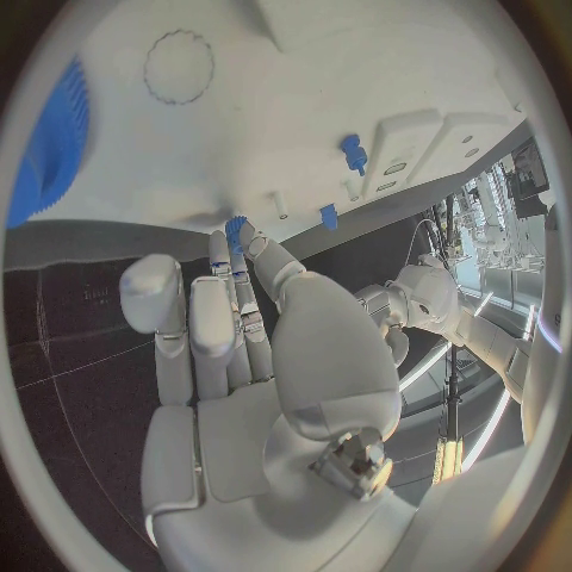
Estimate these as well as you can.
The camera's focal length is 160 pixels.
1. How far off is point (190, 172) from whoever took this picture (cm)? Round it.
7 centimeters
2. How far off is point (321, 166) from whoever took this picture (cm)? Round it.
11 centimeters
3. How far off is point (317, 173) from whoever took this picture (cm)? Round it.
12 centimeters
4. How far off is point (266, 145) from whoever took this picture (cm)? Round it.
8 centimeters
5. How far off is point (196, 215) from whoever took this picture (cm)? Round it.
12 centimeters
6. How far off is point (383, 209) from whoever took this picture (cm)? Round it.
29 centimeters
